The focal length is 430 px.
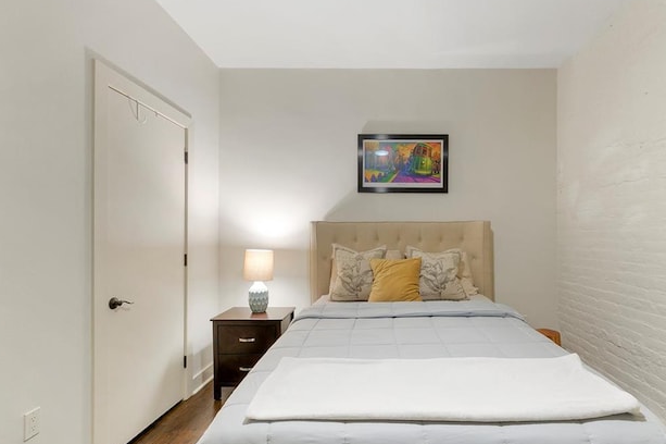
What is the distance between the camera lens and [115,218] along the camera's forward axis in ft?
7.35

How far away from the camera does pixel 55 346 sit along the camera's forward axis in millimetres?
1812

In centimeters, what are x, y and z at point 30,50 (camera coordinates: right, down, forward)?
(-118, -67, 169)

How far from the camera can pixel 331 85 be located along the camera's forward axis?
146 inches

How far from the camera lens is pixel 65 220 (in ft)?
6.17

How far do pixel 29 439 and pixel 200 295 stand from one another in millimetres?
1718

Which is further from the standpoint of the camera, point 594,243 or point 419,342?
point 594,243

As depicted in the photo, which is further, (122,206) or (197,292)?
(197,292)

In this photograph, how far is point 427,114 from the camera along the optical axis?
3.66 metres

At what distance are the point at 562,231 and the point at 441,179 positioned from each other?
1064mm

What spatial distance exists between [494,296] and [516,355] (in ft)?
6.17

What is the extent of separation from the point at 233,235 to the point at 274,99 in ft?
4.03

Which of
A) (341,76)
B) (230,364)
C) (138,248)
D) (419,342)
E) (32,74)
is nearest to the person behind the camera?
(32,74)

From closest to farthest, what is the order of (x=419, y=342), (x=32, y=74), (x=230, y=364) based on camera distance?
1. (x=32, y=74)
2. (x=419, y=342)
3. (x=230, y=364)

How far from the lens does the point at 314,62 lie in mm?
3591

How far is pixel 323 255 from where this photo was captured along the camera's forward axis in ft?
11.6

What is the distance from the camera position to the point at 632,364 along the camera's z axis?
2603mm

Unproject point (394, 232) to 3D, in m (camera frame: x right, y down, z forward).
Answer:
(0.51, 0.09, 3.54)

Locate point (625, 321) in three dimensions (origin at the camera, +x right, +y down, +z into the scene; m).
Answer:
(1.82, 0.62, 2.67)

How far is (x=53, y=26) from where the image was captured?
71.4 inches

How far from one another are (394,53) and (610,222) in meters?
1.97

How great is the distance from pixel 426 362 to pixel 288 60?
109 inches

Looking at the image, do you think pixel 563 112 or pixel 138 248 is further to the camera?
pixel 563 112
